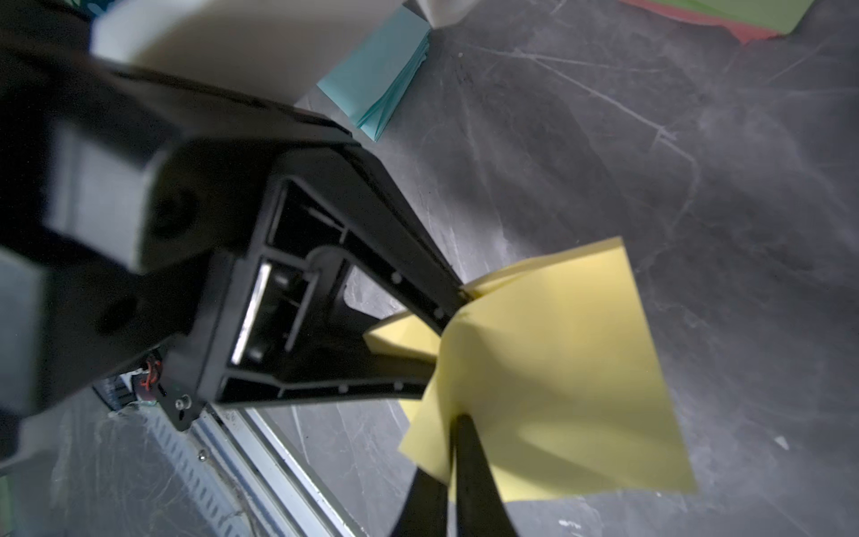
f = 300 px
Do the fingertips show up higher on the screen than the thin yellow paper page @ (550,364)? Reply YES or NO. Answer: NO
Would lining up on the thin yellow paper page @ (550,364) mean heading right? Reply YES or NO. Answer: YES
